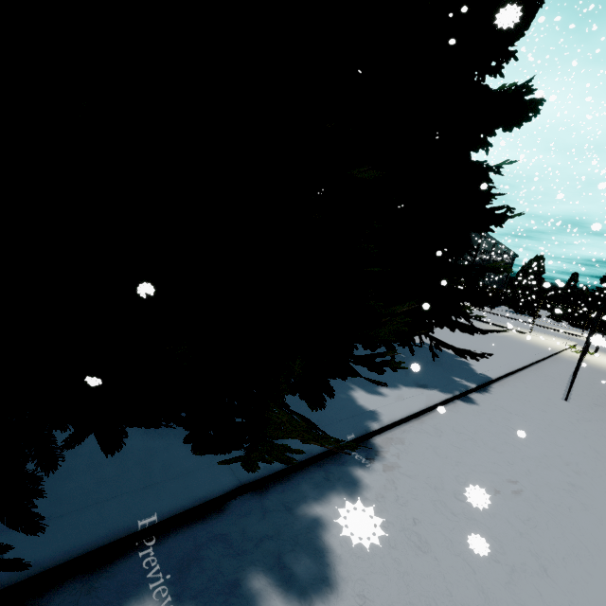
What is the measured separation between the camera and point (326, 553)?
257cm

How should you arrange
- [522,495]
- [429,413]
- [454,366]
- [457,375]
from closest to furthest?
[522,495], [429,413], [457,375], [454,366]

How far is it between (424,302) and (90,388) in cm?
724

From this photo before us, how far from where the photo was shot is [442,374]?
8.06 meters

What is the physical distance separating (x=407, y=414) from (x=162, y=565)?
4119 mm

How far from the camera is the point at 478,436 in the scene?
5375 millimetres

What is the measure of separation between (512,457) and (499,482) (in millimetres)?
1013

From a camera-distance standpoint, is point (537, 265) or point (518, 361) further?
point (537, 265)

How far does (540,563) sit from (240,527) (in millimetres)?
2984

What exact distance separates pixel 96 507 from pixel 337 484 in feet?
7.57

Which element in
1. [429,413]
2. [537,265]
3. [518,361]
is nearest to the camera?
[429,413]

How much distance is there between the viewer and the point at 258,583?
7.29 feet

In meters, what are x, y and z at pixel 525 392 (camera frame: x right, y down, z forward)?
(6.41, 2.57, 8.71)

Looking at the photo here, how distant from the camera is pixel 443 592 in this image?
2494 millimetres

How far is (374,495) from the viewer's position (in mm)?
3369

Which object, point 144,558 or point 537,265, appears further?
point 537,265

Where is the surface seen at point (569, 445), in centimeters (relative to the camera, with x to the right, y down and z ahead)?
(518, 277, 589)

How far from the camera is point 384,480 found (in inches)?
143

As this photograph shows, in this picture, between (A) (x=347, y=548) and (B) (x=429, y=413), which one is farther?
(B) (x=429, y=413)

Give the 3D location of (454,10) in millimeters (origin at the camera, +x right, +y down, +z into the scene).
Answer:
(3442, -6658, 6906)

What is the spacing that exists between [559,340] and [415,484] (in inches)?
1167

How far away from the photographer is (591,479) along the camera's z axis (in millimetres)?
4879

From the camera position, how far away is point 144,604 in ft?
6.44
